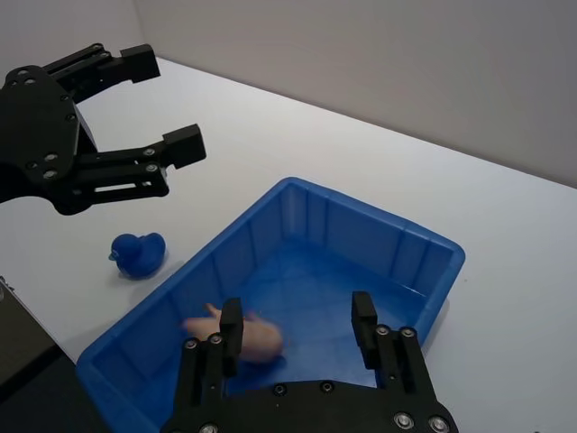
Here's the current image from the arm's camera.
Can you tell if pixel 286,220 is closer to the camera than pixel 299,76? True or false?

true

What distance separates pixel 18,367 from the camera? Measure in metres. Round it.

0.96 m

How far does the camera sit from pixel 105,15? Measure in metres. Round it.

0.72 m

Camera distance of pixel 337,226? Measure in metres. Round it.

0.34 m

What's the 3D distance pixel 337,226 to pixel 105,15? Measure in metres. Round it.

0.71 m

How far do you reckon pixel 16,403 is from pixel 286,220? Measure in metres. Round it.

1.00 m

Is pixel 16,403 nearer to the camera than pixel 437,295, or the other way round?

pixel 437,295

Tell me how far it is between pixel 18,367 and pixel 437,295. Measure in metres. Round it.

1.16 m

